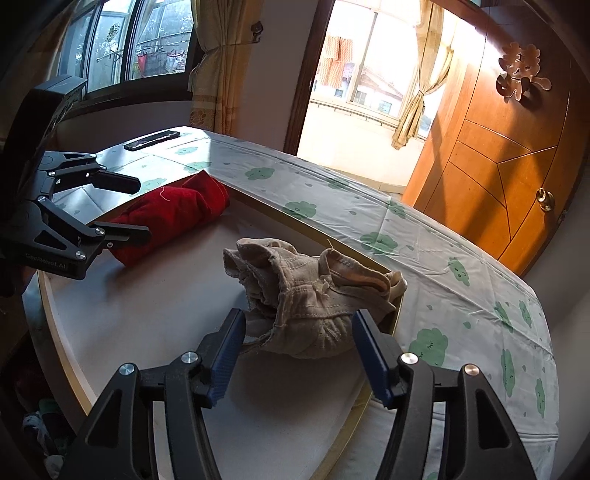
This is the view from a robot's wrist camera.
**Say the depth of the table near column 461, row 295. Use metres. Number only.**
0.236

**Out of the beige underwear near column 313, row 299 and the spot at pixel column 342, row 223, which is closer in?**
beige underwear near column 313, row 299

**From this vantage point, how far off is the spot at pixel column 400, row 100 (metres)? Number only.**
1.864

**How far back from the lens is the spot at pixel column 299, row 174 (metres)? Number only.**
0.398

